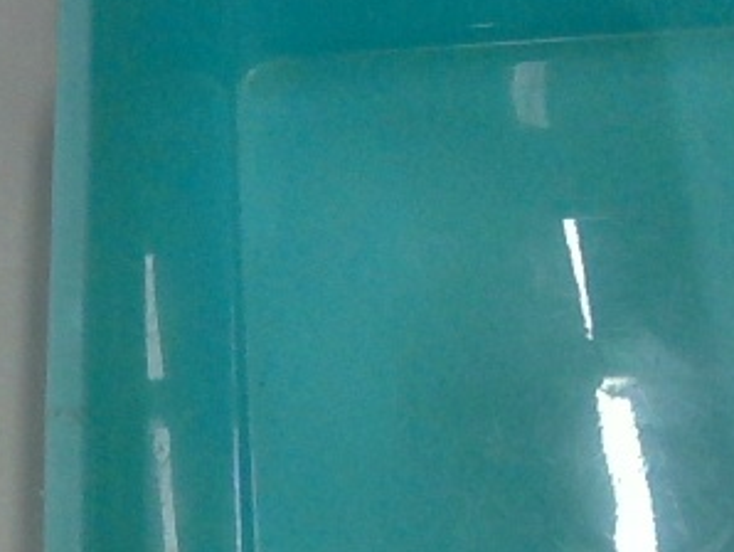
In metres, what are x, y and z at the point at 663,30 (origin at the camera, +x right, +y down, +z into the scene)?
(0.063, -0.052, 0.227)

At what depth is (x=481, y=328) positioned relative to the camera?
19.8cm

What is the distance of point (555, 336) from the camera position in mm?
198

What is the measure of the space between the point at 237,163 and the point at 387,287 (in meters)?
0.040

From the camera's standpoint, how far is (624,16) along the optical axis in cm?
22.2

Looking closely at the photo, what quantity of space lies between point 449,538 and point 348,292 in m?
0.053

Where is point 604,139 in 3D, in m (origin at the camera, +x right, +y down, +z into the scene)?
(0.049, -0.028, 0.217)

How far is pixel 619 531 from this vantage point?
181 mm

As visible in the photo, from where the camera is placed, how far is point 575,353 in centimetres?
19.7

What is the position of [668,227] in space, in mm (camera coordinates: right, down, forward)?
(61, -9, 209)

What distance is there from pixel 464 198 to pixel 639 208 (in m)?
0.036

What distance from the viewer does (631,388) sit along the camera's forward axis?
194 millimetres

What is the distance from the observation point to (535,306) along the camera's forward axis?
201 mm

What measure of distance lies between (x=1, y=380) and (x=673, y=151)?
0.482 feet

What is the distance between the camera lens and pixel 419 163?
8.39 inches

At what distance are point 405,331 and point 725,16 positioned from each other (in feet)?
0.326

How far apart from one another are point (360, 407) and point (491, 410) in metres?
0.025

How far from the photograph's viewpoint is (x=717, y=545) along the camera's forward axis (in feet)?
0.593
